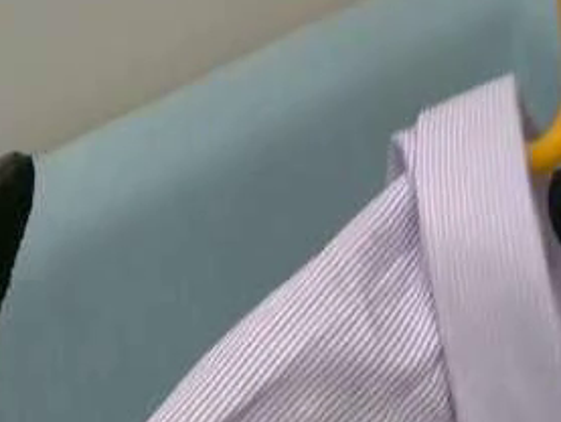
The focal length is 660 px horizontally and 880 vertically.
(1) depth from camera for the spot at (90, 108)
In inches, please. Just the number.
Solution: 24.6
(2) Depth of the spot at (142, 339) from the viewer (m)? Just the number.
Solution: 0.584
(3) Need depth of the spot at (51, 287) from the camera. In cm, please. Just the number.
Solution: 52.4
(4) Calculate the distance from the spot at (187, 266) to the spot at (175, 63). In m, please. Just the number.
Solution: 0.171
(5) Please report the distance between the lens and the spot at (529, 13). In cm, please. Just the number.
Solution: 77.8
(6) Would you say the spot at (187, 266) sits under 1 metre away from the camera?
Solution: yes
